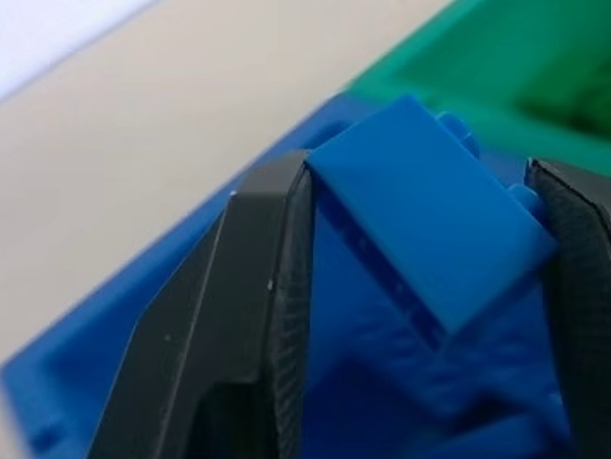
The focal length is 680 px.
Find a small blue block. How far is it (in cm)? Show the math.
Position in the image: (432, 213)
Opposite edges: (366, 259), (484, 168)
Span in pixels = sqrt((484 - 366)**2 + (259 - 168)**2) = 149 px
Actual span ~ 2.0 cm
Distance from the camera = focal length * actual span / span in pixels = 680 * 2.0 / 149 = 9.1 cm
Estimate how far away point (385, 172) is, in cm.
9.5
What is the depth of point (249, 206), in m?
0.079
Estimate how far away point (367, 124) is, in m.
0.102
